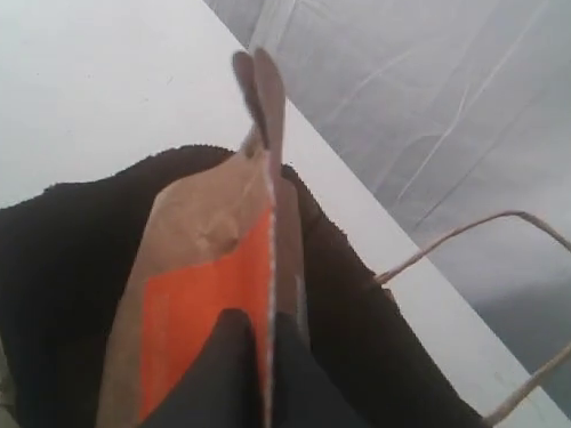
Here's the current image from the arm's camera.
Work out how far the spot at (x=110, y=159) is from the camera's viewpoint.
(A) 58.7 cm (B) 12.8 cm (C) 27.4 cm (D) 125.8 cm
(A) 58.7 cm
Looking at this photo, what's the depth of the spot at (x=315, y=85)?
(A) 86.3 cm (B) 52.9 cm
(A) 86.3 cm
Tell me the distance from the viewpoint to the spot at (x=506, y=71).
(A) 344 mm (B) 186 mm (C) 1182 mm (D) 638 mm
(D) 638 mm
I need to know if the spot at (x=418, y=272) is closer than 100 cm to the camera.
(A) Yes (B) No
(A) Yes
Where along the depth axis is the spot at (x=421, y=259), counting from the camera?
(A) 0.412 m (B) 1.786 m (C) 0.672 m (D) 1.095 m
(C) 0.672 m
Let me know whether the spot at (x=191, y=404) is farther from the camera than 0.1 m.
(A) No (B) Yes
(A) No
